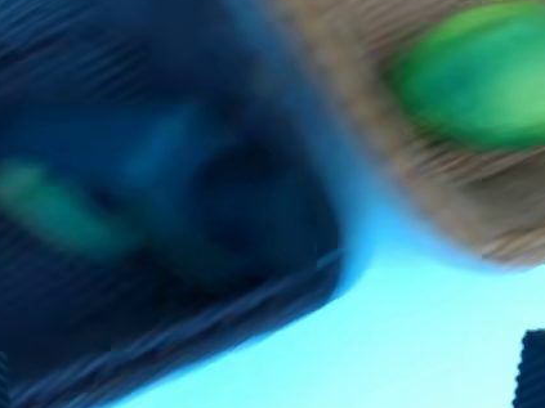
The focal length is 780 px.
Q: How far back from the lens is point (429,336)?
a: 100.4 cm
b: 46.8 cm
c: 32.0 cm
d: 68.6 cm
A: c: 32.0 cm
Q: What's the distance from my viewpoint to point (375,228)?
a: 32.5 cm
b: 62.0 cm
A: a: 32.5 cm
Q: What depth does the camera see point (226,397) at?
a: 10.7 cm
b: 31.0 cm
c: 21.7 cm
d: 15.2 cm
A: b: 31.0 cm
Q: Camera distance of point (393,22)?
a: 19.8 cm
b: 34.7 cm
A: b: 34.7 cm
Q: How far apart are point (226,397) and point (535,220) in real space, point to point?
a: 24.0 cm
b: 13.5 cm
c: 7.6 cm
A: b: 13.5 cm
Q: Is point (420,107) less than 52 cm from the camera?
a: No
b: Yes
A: b: Yes
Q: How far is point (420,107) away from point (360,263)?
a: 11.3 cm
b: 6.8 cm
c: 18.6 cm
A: b: 6.8 cm
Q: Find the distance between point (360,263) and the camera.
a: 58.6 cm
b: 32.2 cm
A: b: 32.2 cm
